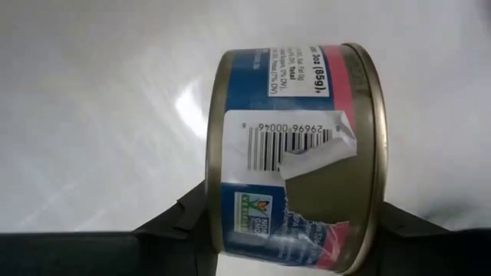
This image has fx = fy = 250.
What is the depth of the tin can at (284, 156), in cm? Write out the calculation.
Physical size ≈ 4.9 cm
Opposite edges: (206, 155), (386, 159)
Size in pixels = √((386 - 206)² + (159 - 155)²) = 180 px
Depth = focal length · physical size / size in pixels = 250 · 4.9 / 180 = 6.8 cm
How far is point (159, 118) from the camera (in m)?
0.232
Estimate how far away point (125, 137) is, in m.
0.237
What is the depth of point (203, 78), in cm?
22.2
